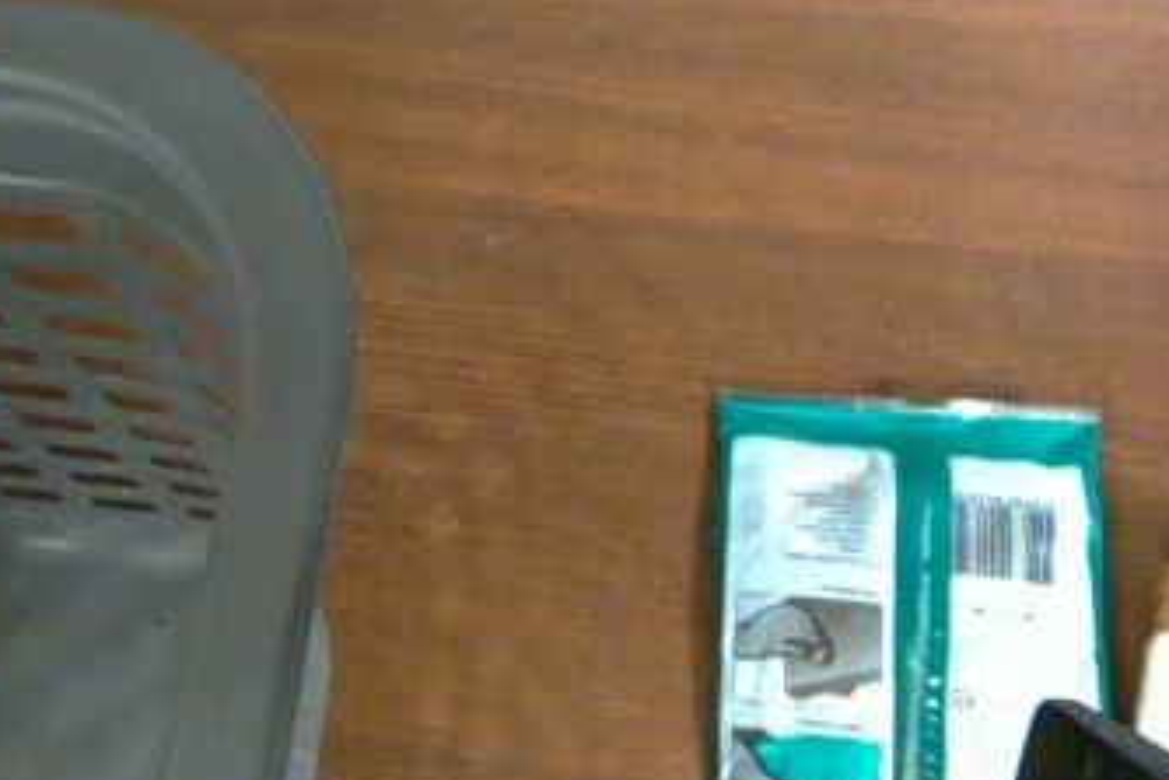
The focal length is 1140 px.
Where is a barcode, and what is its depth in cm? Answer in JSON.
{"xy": [1006, 529], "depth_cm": 41.7}
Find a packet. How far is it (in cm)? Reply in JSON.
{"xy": [915, 512], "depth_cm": 42.3}
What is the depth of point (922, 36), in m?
0.528
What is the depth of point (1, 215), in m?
0.252
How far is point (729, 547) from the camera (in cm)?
43.2
